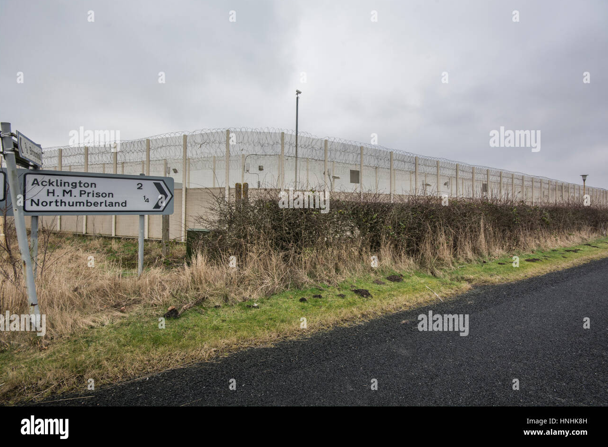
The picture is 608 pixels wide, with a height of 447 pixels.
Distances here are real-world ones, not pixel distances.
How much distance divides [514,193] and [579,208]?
346 inches

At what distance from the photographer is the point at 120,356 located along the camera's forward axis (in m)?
2.78

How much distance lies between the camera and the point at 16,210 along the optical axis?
3.16 m

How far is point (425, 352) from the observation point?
3009 mm

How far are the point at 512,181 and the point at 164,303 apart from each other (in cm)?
2812

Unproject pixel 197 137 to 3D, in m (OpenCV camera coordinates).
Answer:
(-4.06, -3.30, 11.15)

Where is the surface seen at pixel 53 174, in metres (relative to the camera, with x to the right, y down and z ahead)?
(-3.49, -0.68, 4.06)

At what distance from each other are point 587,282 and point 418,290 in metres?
4.27

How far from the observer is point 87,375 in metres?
2.51

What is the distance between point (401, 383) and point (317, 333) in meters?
1.27

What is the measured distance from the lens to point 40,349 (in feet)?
9.61

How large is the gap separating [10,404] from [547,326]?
5600 millimetres

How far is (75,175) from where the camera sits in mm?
4326

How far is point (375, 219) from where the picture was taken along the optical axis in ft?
23.9

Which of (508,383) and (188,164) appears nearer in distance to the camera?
(508,383)

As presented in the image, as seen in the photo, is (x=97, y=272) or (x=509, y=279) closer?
(x=97, y=272)

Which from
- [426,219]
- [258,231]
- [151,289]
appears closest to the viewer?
[151,289]

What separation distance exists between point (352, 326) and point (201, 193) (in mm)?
8364

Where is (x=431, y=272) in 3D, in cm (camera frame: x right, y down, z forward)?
(291, 112, 669)

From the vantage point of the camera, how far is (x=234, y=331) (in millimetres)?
3456

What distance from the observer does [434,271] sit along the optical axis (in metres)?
6.66
